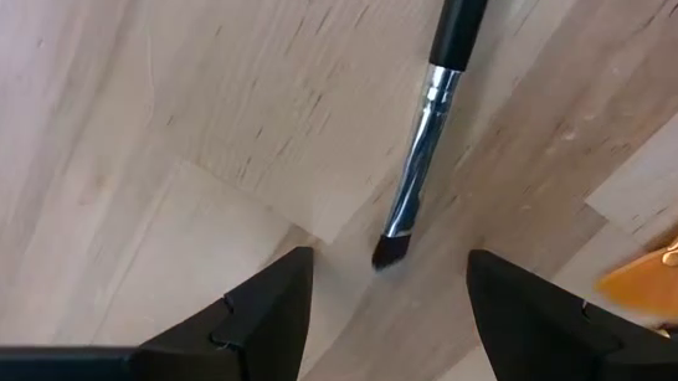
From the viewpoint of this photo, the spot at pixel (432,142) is 8.6 cm away.
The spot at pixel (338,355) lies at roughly 11.2 cm from the camera.
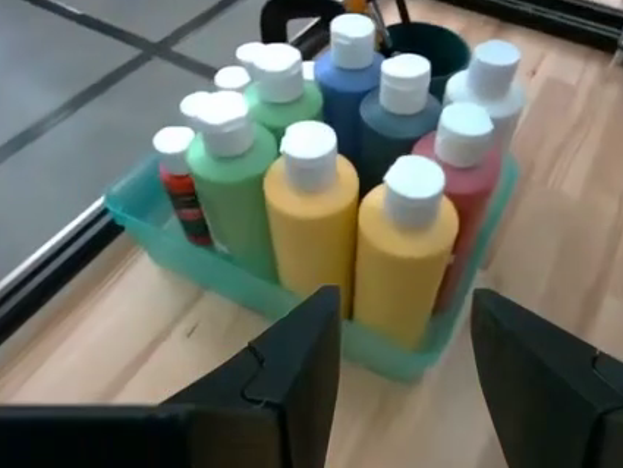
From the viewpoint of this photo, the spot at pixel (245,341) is 34.6 cm away.
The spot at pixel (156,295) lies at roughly 37.2 cm from the camera.
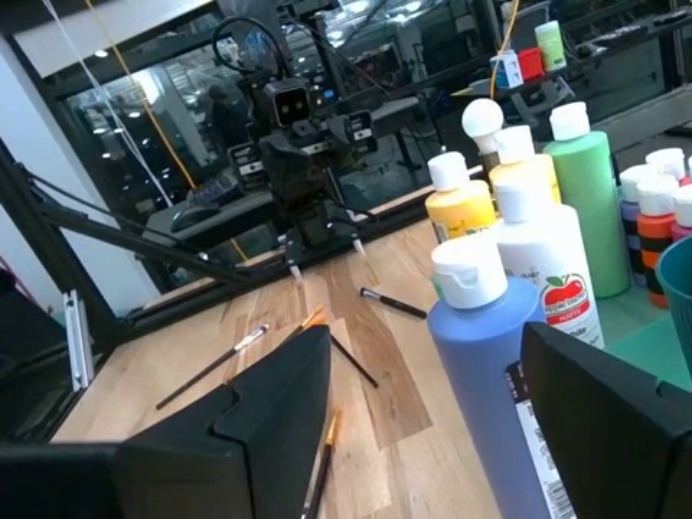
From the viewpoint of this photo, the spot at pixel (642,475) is 6.1 cm away.
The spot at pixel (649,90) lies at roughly 361.0 cm from the camera.
